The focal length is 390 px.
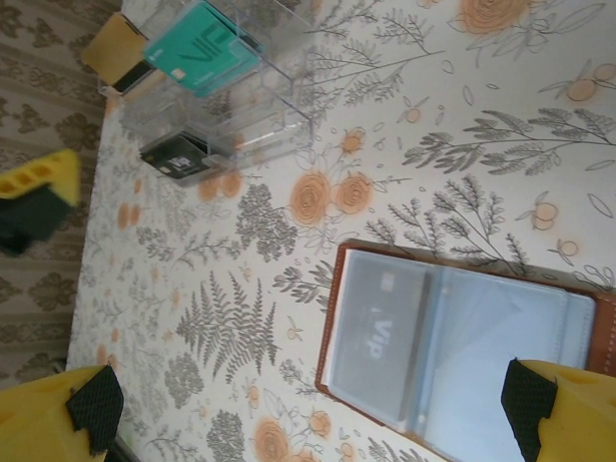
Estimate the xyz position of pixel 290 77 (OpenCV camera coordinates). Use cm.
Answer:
(-1.4, -13.1, 33.3)

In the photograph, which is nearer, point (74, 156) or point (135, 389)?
point (74, 156)

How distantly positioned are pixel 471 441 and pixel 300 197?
0.641ft

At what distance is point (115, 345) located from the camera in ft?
1.702

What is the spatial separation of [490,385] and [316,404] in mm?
128

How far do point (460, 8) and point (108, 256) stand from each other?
1.766 feet

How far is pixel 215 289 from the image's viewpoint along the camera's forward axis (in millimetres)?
374

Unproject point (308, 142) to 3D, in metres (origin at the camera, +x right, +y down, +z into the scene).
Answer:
(0.000, -0.069, 0.308)

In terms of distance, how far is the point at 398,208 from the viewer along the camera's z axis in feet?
0.813

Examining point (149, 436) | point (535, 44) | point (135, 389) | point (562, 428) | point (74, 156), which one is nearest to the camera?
point (562, 428)

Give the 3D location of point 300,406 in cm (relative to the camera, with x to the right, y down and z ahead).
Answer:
(-0.5, 12.8, 28.5)

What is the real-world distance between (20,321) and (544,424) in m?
0.785

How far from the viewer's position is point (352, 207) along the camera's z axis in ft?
0.895

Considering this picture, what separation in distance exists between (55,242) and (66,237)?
1.9 centimetres

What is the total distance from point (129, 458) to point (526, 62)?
0.539 metres

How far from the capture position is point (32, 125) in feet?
2.083

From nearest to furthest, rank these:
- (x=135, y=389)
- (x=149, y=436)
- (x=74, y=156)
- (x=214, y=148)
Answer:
(x=74, y=156) → (x=214, y=148) → (x=149, y=436) → (x=135, y=389)

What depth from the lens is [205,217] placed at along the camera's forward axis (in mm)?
399

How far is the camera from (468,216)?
0.216 m

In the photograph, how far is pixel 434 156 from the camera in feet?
0.770

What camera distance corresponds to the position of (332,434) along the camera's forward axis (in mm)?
263

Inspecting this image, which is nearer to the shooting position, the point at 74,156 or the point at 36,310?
the point at 74,156
